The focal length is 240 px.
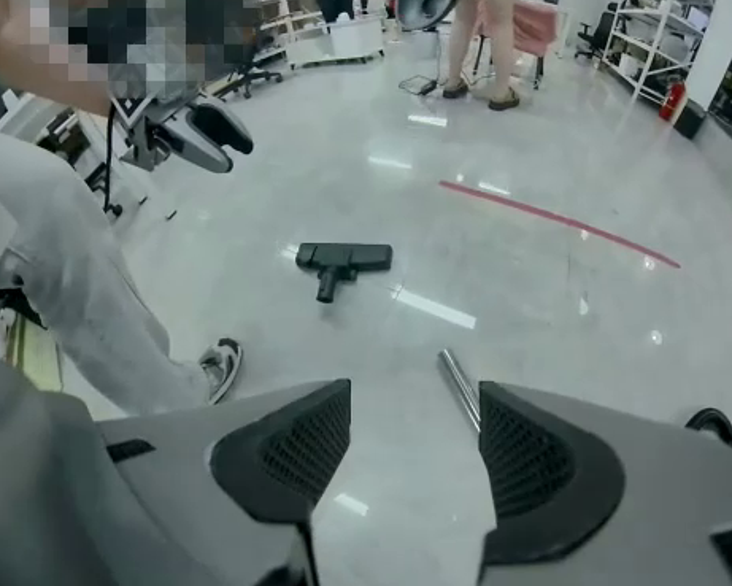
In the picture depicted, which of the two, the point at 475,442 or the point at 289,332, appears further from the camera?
the point at 289,332

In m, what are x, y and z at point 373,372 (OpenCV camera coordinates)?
(0.014, 0.163, 0.488)

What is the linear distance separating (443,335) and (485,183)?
547 millimetres

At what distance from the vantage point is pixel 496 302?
0.498m

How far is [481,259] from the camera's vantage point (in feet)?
1.825

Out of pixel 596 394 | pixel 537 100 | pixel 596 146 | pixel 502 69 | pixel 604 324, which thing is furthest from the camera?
pixel 537 100

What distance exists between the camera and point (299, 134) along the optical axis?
41.82 inches

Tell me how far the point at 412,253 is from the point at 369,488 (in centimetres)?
52.7

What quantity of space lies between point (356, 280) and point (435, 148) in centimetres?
65.0

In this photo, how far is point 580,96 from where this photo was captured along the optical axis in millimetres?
1013

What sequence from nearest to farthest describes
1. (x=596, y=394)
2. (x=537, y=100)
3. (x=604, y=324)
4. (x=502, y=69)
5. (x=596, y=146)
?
(x=596, y=394), (x=604, y=324), (x=596, y=146), (x=502, y=69), (x=537, y=100)

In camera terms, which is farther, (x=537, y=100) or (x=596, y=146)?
(x=537, y=100)

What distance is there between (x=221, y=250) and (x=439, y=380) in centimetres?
75.3

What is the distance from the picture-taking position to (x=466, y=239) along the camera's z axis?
23.35 inches

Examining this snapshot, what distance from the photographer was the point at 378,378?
480 mm

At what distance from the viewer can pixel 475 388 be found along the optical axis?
430 mm

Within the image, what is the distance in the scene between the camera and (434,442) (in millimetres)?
403

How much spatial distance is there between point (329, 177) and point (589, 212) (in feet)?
3.054

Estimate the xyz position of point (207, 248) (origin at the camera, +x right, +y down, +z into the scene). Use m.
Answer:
(-0.551, -0.140, 0.768)

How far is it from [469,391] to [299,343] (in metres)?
0.375

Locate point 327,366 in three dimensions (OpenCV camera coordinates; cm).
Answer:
(-8.3, 15.5, 51.3)

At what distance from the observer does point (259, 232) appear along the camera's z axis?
75.0cm

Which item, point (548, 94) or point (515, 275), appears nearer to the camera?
point (515, 275)
